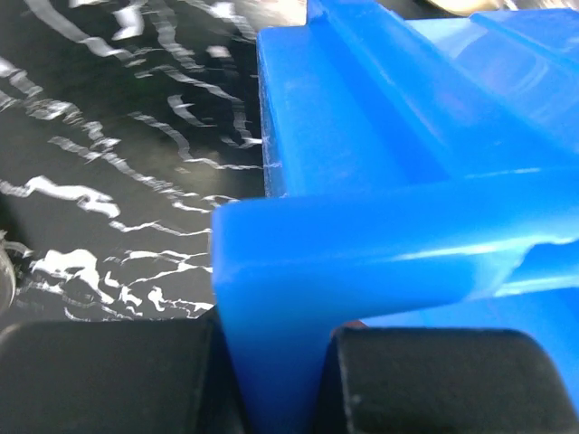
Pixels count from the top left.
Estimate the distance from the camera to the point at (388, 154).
~7.1 cm.
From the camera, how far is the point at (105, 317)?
~26.9 cm.
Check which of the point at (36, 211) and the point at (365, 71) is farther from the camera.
The point at (36, 211).
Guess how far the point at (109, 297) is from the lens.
~26.2 cm.
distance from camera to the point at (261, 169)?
~24.2 cm.
